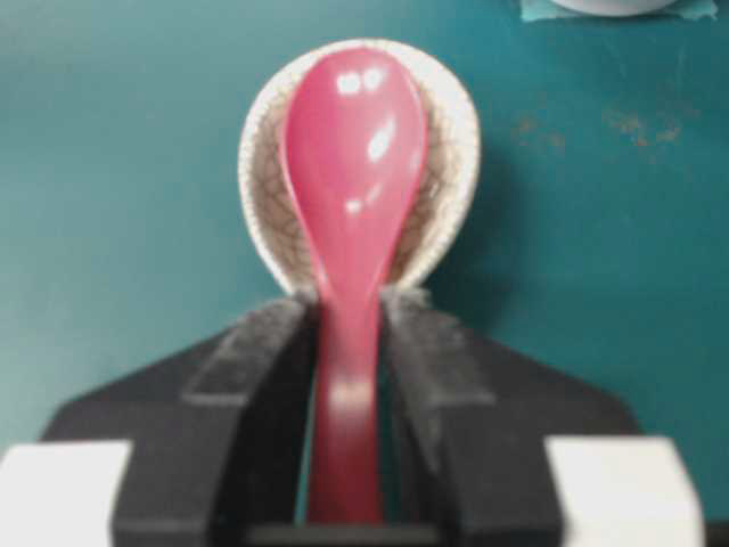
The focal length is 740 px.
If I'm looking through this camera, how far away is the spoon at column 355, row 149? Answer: About 196 millimetres
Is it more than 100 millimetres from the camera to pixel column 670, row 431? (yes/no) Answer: Yes
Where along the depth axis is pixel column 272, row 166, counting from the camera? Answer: About 203 millimetres
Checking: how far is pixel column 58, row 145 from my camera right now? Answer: About 238 millimetres
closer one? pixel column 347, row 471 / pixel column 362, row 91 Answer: Pixel column 347, row 471
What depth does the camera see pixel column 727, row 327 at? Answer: About 193 millimetres
